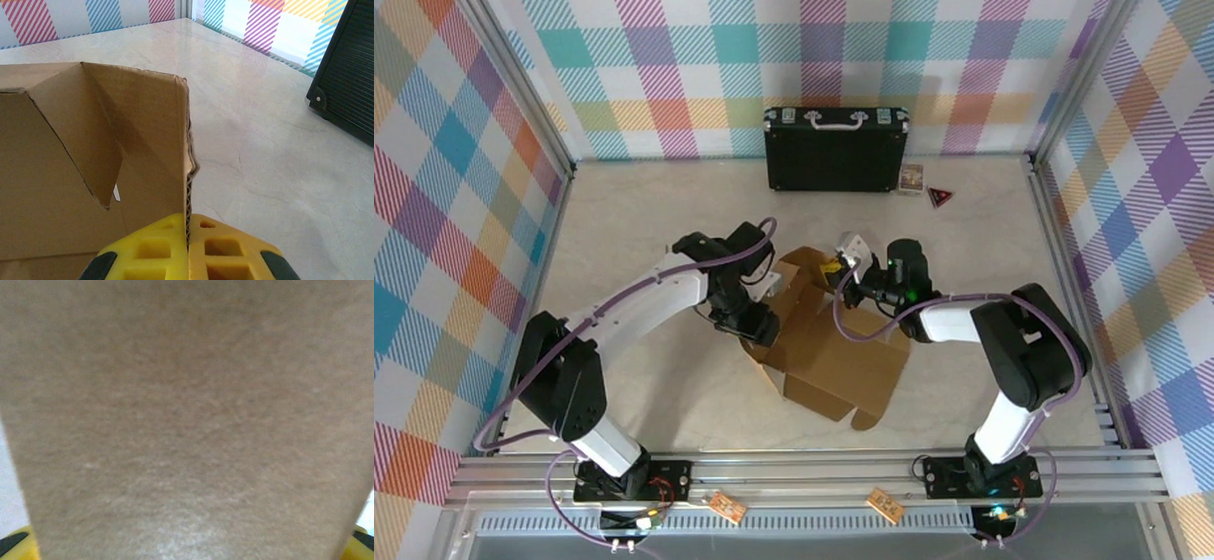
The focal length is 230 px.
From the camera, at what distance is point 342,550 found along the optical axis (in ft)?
0.19

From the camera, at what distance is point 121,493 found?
0.04 meters

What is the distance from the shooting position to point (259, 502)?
43mm

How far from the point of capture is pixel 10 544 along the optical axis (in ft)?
0.19

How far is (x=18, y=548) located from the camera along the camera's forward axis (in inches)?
2.22

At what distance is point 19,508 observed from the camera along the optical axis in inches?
7.50

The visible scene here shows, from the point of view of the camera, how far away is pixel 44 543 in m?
0.06

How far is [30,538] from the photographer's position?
0.06 m
